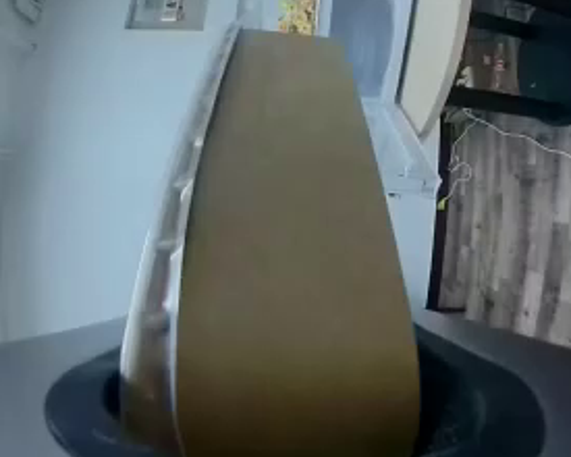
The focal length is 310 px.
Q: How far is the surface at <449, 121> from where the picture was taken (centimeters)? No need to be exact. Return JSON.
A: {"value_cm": 179}
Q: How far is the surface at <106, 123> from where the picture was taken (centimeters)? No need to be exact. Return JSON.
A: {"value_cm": 174}
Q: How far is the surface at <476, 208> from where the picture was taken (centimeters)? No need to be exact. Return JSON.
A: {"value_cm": 157}
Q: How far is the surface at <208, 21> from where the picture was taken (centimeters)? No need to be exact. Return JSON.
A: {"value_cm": 163}
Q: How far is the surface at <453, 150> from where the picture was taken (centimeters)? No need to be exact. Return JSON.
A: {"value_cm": 179}
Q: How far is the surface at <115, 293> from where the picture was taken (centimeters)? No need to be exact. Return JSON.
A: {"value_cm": 191}
